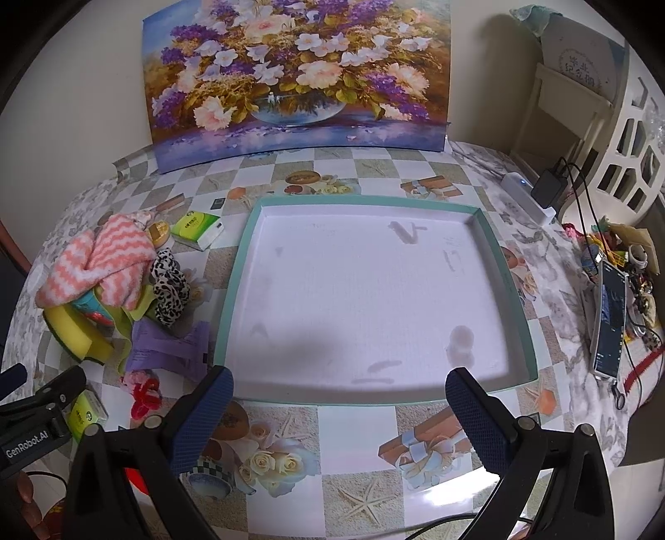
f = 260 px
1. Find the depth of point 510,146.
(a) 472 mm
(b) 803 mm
(a)
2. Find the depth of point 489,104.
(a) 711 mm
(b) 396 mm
(b)
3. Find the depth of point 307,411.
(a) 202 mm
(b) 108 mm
(a)
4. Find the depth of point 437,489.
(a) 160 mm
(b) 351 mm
(a)
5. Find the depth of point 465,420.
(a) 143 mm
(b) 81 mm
(b)
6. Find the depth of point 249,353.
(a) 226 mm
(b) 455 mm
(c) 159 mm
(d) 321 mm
(a)
